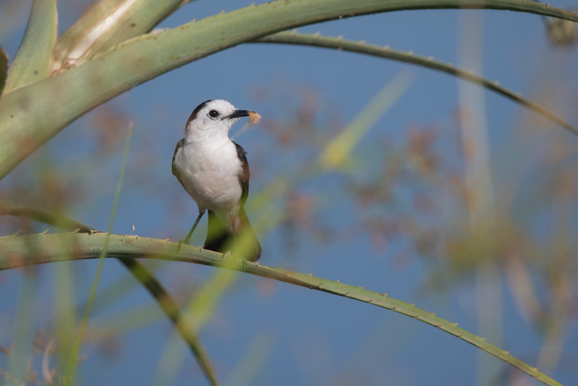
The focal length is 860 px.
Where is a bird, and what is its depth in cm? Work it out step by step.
Pixel: (217, 177)
Edges: (203, 102), (232, 255)
Size in pixels = √((232 − 203)² + (255 − 102)²) = 156 px
Physical size ≈ 11.8 cm
Distance from the camera = focal length × physical size ÷ size in pixels = 860 × 11.8 ÷ 156 = 65.1 cm
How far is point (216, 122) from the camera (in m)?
0.636
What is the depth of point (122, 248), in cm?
41.2
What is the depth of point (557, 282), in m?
0.518
